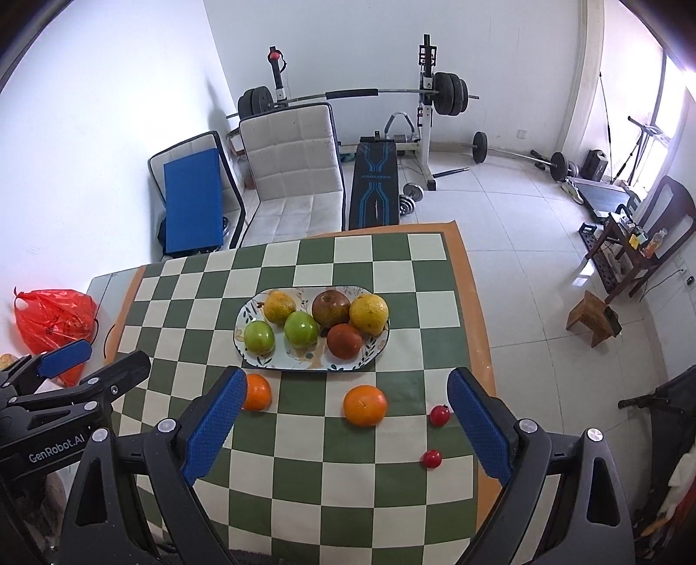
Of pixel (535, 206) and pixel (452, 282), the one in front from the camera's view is pixel (452, 282).
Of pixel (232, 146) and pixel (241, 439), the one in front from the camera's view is pixel (241, 439).
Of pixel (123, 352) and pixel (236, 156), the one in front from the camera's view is pixel (123, 352).
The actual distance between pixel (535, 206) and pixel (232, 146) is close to 93 inches.
